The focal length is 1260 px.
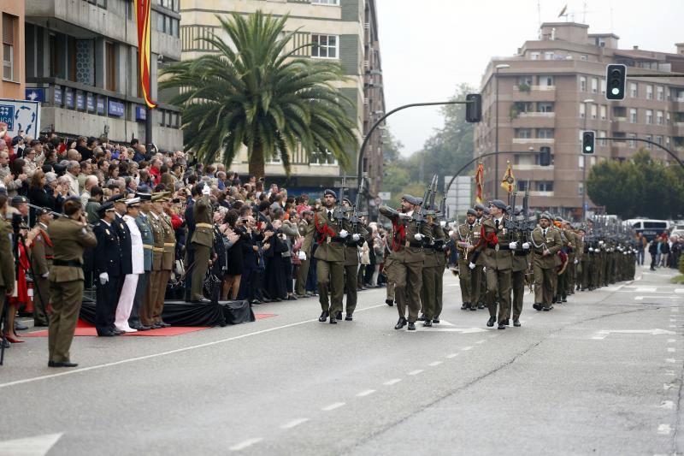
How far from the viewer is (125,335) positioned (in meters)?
17.4

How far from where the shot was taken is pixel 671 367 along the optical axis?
14477 mm

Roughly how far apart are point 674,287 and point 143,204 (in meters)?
27.5

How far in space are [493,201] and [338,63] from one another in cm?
2414

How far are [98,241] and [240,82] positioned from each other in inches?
1020

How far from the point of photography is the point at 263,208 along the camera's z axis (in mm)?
26250

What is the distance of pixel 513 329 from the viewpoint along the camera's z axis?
19.7m

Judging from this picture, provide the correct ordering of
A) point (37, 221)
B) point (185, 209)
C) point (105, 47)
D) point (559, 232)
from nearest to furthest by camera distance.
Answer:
point (37, 221) → point (185, 209) → point (559, 232) → point (105, 47)

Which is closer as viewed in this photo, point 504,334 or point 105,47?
point 504,334

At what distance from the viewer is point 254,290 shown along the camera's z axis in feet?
83.3

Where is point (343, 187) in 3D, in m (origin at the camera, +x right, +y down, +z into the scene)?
(0.02, -0.70, 21.91)

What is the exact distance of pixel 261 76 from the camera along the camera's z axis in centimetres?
4228

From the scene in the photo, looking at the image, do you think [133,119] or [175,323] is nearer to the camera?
[175,323]

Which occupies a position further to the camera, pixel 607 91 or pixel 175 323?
pixel 607 91

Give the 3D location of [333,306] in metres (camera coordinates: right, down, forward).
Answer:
(-0.13, 1.25, 20.11)

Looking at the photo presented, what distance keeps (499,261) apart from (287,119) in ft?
74.4

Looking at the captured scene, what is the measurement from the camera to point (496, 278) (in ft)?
65.7

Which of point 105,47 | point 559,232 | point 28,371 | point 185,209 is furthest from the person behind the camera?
point 105,47

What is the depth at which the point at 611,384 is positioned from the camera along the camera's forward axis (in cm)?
1272

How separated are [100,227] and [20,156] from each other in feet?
14.5

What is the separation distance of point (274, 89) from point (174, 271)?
70.6 feet

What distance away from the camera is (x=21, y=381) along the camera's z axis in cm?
1210

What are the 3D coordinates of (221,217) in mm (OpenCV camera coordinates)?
(-2203, -188, 23125)
